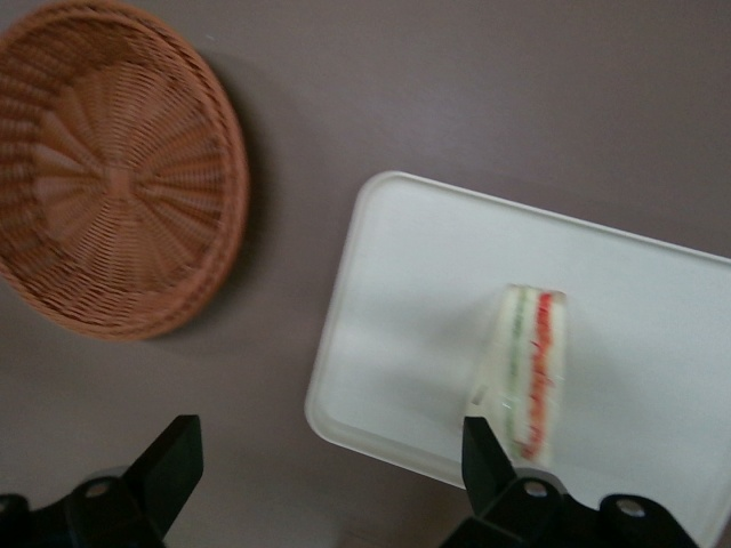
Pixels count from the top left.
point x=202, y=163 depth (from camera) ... 40.9 centimeters
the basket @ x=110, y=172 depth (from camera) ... 43.2 centimeters
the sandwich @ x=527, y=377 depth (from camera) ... 39.6 centimeters
